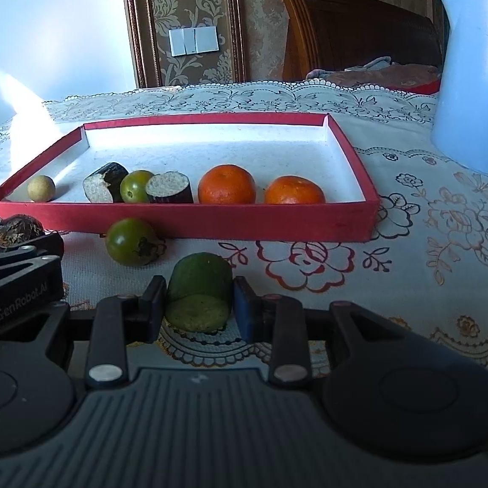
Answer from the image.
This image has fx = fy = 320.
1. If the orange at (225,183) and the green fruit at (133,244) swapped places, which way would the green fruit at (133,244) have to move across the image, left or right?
right
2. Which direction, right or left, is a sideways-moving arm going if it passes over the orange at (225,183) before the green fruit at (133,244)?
left
